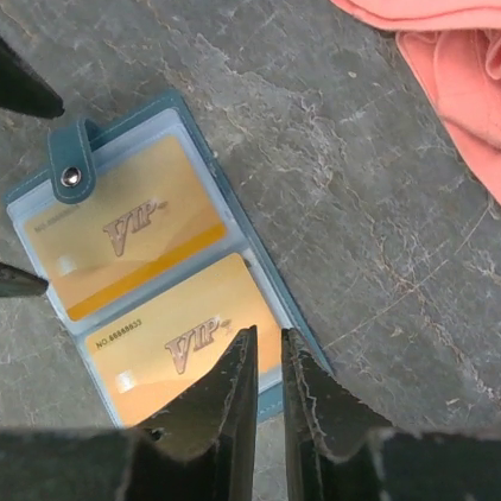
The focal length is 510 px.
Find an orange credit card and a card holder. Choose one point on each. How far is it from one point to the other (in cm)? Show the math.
Orange credit card: at (156, 349), depth ~ 23.6 cm
Card holder: at (134, 230), depth ~ 23.6 cm
Gap across the image ~ 5.6 cm
Depth gap = 23.6 - 23.6 = 0.0 cm
Distance = sqrt(gap across the image**2 + depth gap**2) = sqrt(5.6**2 + 0.0**2) = 5.6 cm
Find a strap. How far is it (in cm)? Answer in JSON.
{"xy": [71, 165], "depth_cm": 22.9}
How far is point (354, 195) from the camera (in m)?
0.237
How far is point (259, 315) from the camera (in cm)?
23.2
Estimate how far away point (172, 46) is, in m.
0.249
